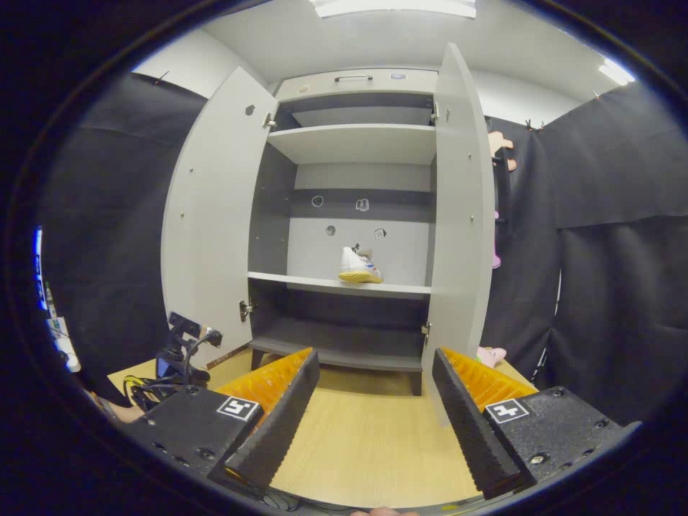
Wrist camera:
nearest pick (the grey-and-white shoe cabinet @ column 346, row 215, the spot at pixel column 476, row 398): the spot at pixel column 476, row 398
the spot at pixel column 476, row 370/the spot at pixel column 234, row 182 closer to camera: the spot at pixel column 476, row 370
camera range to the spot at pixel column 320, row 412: 41.0 centimeters
